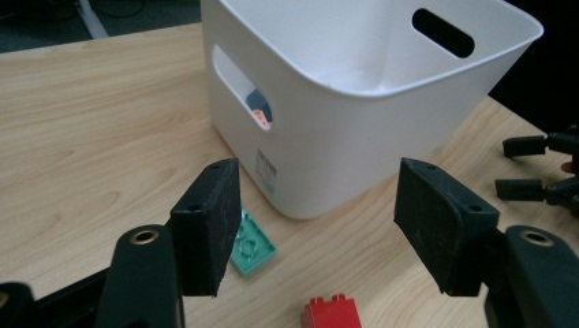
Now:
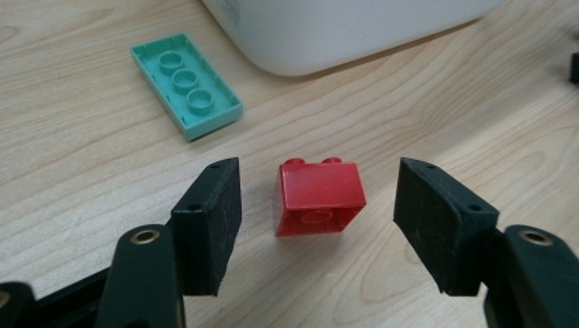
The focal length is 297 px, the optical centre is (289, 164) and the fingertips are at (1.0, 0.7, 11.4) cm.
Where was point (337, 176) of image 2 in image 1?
[344, 312]
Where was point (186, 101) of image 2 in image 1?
[239, 248]
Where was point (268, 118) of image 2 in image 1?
[291, 251]
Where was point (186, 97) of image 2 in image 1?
[239, 245]
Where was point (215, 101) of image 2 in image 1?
[258, 246]
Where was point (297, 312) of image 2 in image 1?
out of view
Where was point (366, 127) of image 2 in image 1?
[357, 252]
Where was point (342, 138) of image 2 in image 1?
[341, 263]
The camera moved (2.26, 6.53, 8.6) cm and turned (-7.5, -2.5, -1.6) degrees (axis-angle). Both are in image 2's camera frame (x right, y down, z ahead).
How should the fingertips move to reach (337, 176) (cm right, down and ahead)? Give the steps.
Same point in image 1: (344, 312)
Lens distortion: small
Corrected for the turn = (344, 312) rotated by (7.5, 2.5, 1.6) degrees = (351, 269)
Parallax in y = 269 - 176 = 93 px
Pixels from centre = 269 - 164 = 105 px
Depth = (focal length * move down - pixels from centre * move ahead) / parallax = (297 * 6.53 - 105 * 8.6) / 93 = (1939.41 - 903) / 93 = 1036.41 / 93 = 11.1 cm
Right of the camera = (x - centre x) * depth / focal length = (337 - 289) * 11.1 / 297 = 1.8 cm
Down from the camera = (y - centre y) * depth / focal length = (176 - 164) * 11.1 / 297 = 0.4 cm
Offset = (right, down, depth) - fingertips = (1.8, 0.4, 11.1) - (1.0, 0.7, 11.4) = (0.8, -0.3, -0.3) cm
Between the fingers? yes
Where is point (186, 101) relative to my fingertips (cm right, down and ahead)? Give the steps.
Same point in image 1: (239, 248)
Lens distortion: small
Corrected for the turn = (239, 248) rotated by (7.5, 2.5, 1.6) degrees = (252, 206)
Parallax in y = 206 - 101 = 105 px
Pixels from centre = 206 - 164 = 42 px
Depth = (focal length * move down - pixels from centre * move ahead) / parallax = (297 * 6.53 - 42 * 8.6) / 105 = (1939.41 - 361.2) / 105 = 1578.21 / 105 = 15.0 cm
Right of the camera = (x - centre x) * depth / focal length = (186 - 289) * 15.0 / 297 = -5.2 cm
Down from the camera = (y - centre y) * depth / focal length = (101 - 164) * 15.0 / 297 = -3.2 cm
Offset = (right, down, depth) - fingertips = (-5.2, -3.2, 15.0) - (1.0, 0.7, 11.4) = (-6.2, -3.9, 3.6) cm
Between the fingers? no
